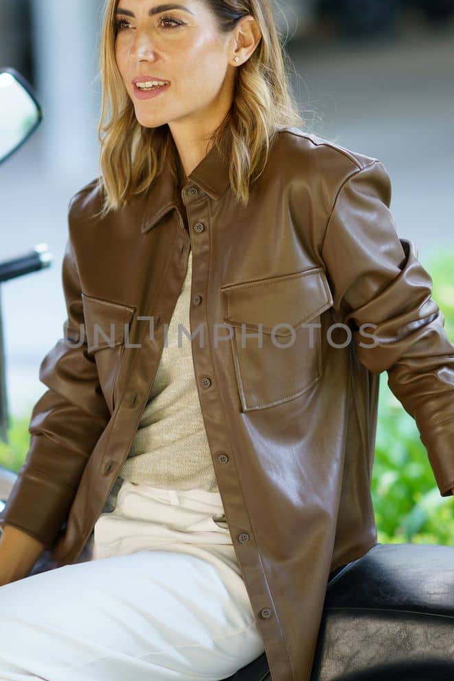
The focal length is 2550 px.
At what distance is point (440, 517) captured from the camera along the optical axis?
6769 millimetres

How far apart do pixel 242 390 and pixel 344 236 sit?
0.26 m

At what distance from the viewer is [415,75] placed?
2194 cm

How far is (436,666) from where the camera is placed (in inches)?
126

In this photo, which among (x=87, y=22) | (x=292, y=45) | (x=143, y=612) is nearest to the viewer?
(x=143, y=612)

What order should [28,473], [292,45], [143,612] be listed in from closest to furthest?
[143,612] → [28,473] → [292,45]

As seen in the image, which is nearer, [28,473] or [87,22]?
[28,473]

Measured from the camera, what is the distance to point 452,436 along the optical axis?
354cm

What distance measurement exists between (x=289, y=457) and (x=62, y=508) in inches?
22.3

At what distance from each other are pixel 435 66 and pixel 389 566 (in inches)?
763

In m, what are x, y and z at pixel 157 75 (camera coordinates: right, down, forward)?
(-0.10, -0.38, 3.70)

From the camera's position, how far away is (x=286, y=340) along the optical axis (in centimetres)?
358

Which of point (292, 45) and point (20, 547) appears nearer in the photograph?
point (20, 547)

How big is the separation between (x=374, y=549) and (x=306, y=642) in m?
0.40

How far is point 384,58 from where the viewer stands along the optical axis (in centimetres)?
2425

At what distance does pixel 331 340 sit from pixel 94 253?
46 cm

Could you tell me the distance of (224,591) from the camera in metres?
3.44

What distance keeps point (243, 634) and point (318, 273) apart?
0.55 m

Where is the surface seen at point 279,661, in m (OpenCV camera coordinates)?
(0.07, 0.42, 3.31)

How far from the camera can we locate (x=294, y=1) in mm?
24867

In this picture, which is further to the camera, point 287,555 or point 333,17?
point 333,17

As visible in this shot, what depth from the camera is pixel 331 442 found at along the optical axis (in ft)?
11.8

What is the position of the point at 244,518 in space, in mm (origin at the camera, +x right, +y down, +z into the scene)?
(23, 243, 3487)
